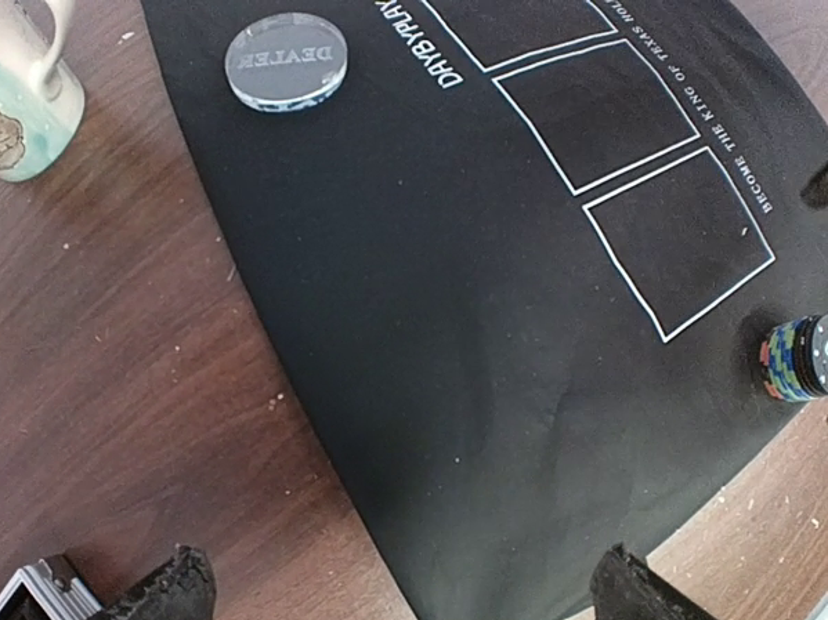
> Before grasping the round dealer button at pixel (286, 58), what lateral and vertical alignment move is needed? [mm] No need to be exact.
58 mm to the left and 132 mm up.
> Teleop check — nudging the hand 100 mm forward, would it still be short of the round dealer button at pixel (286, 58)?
Yes.
